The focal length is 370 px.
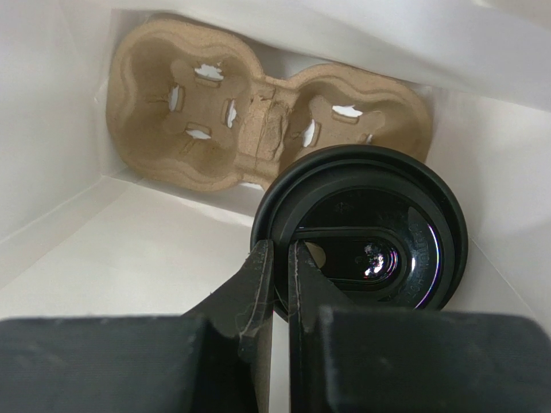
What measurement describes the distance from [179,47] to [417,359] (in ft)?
0.92

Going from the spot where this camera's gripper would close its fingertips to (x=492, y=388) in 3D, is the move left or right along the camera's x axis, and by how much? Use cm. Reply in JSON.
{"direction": "right", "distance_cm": 1.6}

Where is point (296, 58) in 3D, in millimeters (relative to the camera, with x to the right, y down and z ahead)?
(15, -108, 268)

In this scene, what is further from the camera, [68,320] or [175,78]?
[175,78]

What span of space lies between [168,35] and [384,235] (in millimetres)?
218

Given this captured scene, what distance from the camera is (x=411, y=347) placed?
32 mm

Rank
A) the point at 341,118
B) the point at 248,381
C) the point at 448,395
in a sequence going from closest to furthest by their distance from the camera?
1. the point at 448,395
2. the point at 248,381
3. the point at 341,118

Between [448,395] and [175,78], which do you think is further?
[175,78]

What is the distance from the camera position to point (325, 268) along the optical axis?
0.15m

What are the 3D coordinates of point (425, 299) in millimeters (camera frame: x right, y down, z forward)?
(59, 37, 146)

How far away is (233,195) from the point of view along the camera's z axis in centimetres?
31.2

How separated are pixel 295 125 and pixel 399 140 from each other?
0.08 metres

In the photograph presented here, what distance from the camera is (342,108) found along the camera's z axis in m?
0.28

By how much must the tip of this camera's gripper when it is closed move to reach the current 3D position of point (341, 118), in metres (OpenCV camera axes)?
(0.049, -0.083, 0.131)

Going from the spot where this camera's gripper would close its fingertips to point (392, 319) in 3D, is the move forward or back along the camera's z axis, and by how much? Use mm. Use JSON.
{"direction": "back", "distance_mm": 116}

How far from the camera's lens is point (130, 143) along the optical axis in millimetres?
296

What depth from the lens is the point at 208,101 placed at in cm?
28.7

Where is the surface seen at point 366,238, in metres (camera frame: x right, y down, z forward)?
(0.036, 0.012, 0.145)

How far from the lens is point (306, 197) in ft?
0.46

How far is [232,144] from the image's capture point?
297 mm

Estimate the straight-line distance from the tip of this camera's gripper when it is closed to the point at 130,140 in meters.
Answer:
0.20

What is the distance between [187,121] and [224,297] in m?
0.23

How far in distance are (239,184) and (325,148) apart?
166 millimetres

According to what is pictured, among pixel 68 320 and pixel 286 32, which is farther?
pixel 286 32

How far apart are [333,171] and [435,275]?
5.7cm

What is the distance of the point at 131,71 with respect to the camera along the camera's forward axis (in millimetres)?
277

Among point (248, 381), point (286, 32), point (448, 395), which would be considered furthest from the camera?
point (286, 32)
